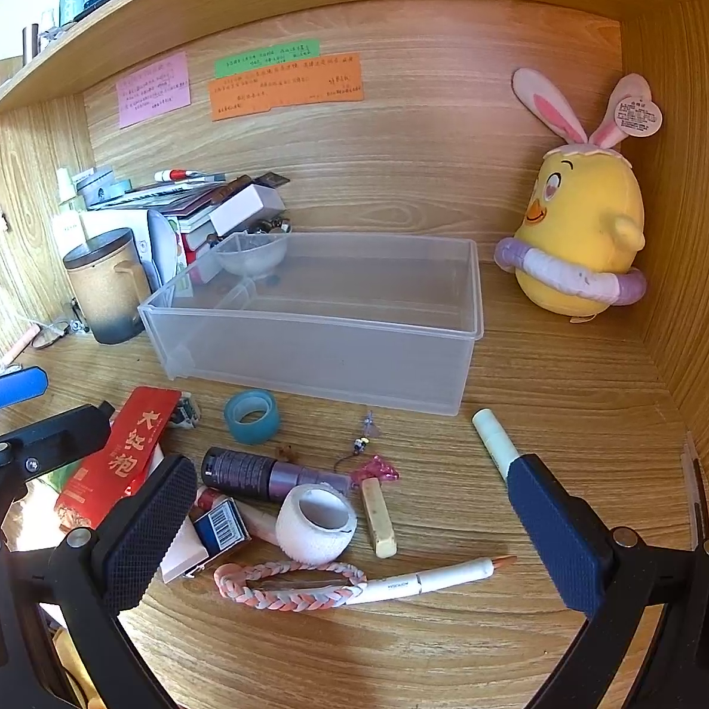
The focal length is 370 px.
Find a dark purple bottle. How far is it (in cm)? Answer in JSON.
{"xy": [263, 473], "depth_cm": 19.7}
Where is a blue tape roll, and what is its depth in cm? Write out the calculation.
Pixel: (252, 416)
Opposite edges: (225, 424), (278, 410)
Span in the image = sqrt((278 - 225)^2 + (424 - 410)^2) = 55 px
True span: about 3.8 cm
Distance = focal length * true span / span in the image = 370 * 3.8 / 55 = 25.6 cm
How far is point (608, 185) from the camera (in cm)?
23.3
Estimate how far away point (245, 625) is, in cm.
14.4
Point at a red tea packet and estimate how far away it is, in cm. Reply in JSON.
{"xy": [119, 455], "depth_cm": 21.0}
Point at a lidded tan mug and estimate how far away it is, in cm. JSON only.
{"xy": [107, 288], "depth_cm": 32.3}
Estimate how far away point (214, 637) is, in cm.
13.7
